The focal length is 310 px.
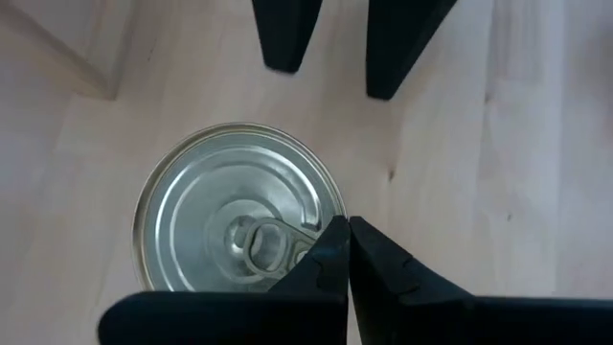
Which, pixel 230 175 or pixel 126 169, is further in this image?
pixel 126 169

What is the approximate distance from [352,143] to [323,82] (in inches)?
1.52

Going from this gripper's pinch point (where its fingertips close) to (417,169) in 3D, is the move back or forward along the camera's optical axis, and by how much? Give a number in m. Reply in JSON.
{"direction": "forward", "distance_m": 0.061}

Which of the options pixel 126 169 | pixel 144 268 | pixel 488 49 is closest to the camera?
pixel 144 268

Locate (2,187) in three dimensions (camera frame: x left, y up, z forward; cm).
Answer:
(15.7, -0.6, 15.8)

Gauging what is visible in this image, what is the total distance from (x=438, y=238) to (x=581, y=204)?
0.086 meters

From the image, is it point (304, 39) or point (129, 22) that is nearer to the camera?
point (304, 39)

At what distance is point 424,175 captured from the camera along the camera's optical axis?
0.170 meters

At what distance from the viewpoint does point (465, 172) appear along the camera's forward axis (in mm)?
172

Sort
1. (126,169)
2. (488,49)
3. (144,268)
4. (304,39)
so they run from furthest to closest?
(488,49) > (126,169) > (144,268) > (304,39)

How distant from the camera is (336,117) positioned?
0.569 feet

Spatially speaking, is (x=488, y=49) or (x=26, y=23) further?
(x=488, y=49)

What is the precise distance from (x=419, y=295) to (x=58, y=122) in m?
0.195

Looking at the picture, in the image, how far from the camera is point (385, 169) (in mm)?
170

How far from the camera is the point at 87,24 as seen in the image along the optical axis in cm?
17.5

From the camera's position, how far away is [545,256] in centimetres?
16.7

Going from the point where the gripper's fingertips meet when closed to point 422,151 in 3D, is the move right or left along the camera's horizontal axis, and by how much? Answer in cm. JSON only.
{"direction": "right", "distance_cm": 5.3}

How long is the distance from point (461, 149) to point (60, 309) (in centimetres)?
22.3

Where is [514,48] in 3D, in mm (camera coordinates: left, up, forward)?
(-125, 77, 186)

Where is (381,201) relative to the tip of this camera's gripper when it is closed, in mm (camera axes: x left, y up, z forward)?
(-29, 5, 57)

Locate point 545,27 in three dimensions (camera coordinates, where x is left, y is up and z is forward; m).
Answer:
(-0.146, 0.092, 0.190)

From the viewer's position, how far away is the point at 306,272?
66mm

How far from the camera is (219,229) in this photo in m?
0.113

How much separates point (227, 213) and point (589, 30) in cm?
24.2

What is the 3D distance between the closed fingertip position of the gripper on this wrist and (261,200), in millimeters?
29

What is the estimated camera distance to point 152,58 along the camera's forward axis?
0.569 feet

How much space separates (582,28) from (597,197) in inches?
4.17
